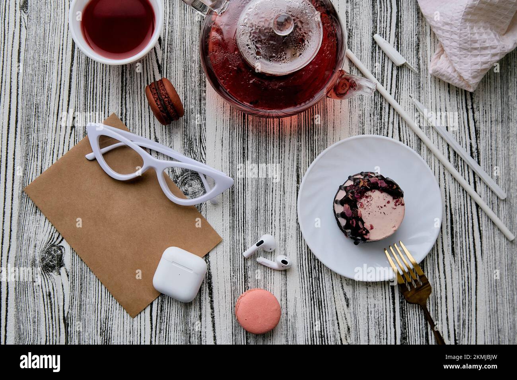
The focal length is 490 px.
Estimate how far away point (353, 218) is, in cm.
45.0
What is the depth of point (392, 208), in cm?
45.2
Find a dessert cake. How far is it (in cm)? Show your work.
Location: (368, 207)
Edge pixels: (337, 221), (403, 192)
Size in pixels = √((403 − 337)² + (221 − 192)²) = 72 px
Real size ≈ 6.7 cm
Depth = focal length × real size / size in pixels = 490 × 6.7 / 72 = 45.6 cm
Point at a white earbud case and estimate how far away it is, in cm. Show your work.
Location: (179, 274)
Edge pixels: (177, 299), (181, 249)
Size in pixels = √((181 − 177)² + (299 − 249)²) = 50 px
Real size ≈ 4.8 cm
Depth = focal length × real size / size in pixels = 490 × 4.8 / 50 = 47.0 cm
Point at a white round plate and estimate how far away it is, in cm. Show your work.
Location: (387, 166)
Edge pixels: (306, 241), (430, 169)
Size in pixels = √((430 − 306)² + (241 − 169)²) = 143 px
Real size ≈ 13.9 cm
Depth = focal length × real size / size in pixels = 490 × 13.9 / 143 = 47.6 cm
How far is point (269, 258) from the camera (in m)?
0.484
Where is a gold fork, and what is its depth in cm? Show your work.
Location: (413, 284)
Edge pixels: (393, 244), (443, 344)
Size in pixels = √((443 − 393)² + (344 − 244)²) = 112 px
Real size ≈ 10.7 cm
Depth = focal length × real size / size in pixels = 490 × 10.7 / 112 = 46.8 cm
